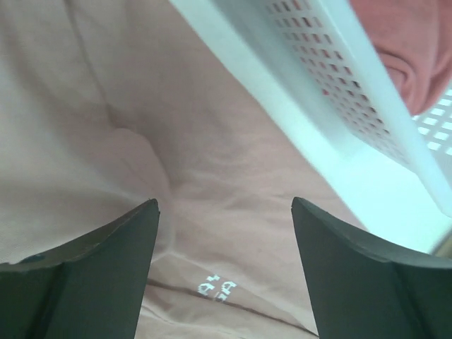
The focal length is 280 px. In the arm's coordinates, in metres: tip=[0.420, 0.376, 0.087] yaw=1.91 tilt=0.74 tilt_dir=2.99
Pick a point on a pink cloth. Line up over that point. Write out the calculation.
Pink cloth: at (408, 31)
Spot straight below the gripper: (193, 177)
Error right in the picture ≈ 0.127 m
Error up in the picture ≈ 0.097 m
Picture right, in the arm's axes = (cos(yaw), sin(yaw)) = (cos(1.91), sin(1.91)) = (-0.333, 0.943)
Picture up, in the arm's axes = (-sin(yaw), cos(yaw)) = (-0.943, -0.333)
Move = error right · picture right + error up · picture up = 0.127 · (-0.333, 0.943) + 0.097 · (-0.943, -0.333) = (-0.134, 0.087) m
New position = tip + move = (0.420, 0.376) + (-0.134, 0.087) = (0.286, 0.463) m
Length of the move = √((-0.134)² + 0.087²) = 0.160 m
Lined up to begin with (within 0.02 m)? 0.160 ≥ 0.02, so no
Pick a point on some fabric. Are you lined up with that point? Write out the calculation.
Fabric: at (123, 113)
Spot straight below the gripper: (193, 177)
Error right in the picture ≈ -0.046 m
Error up in the picture ≈ 0.048 m
Picture right, in the arm's axes = (cos(yaw), sin(yaw)) = (cos(1.91), sin(1.91)) = (-0.333, 0.943)
Picture up, in the arm's axes = (-sin(yaw), cos(yaw)) = (-0.943, -0.333)
Move = error right · picture right + error up · picture up = -0.046 · (-0.333, 0.943) + 0.048 · (-0.943, -0.333) = (-0.030, -0.059) m
New position = tip + move = (0.420, 0.376) + (-0.030, -0.059) = (0.390, 0.317) m
Length of the move = √((-0.030)² + (-0.059)²) = 0.066 m
Lined up (within 0.02 m)? 0.066 ≥ 0.02, so no
